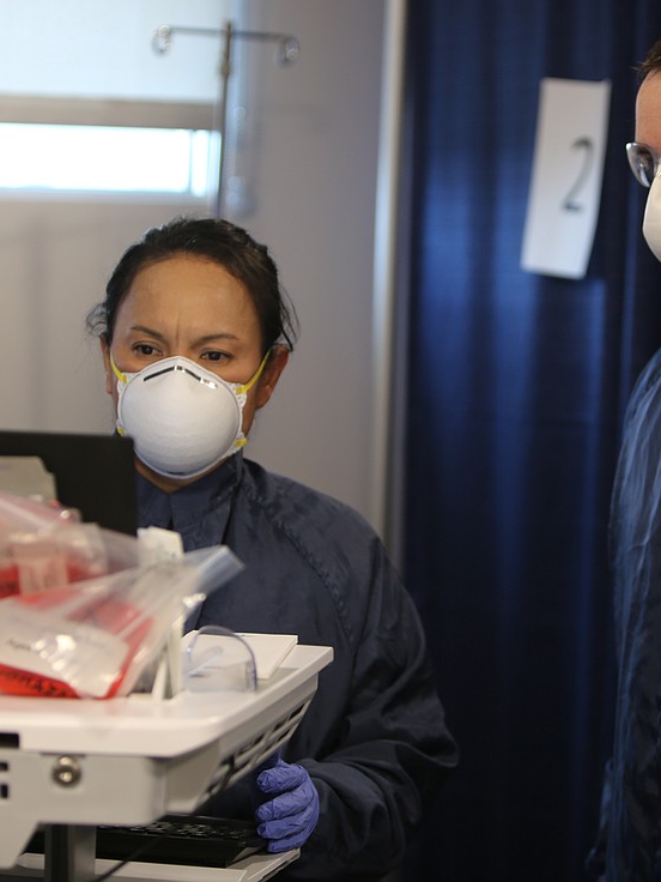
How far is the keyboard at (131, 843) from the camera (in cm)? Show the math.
Endpoints: (36, 831), (262, 846)
Physical size ≈ 19.7 cm
Size in the image = √((262 − 36)² + (846 − 831)²) = 226 px
Focal length ≈ 1390 px
Depth = focal length × physical size ÷ size in the image = 1390 × 19.7 ÷ 226 = 121.2 cm
